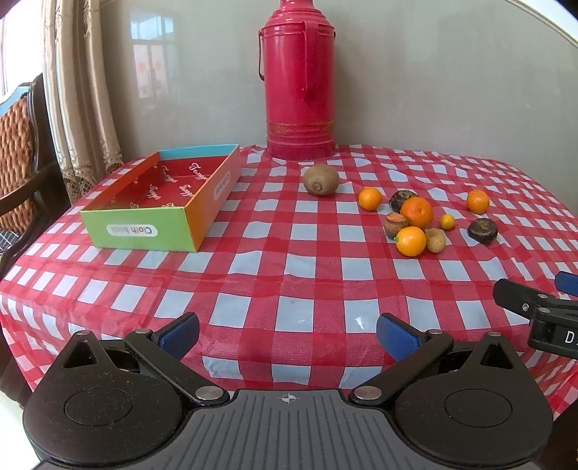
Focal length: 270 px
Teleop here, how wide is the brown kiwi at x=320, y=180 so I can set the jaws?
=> Roughly 5.3 centimeters.
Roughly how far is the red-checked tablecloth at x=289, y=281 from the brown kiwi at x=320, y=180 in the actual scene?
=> approx 18.0 centimeters
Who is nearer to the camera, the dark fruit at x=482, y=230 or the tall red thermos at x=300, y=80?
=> The dark fruit.
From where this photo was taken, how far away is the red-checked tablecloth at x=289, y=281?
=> Around 24.9 centimeters.
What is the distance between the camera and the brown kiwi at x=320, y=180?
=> The depth is 36.8 centimeters.
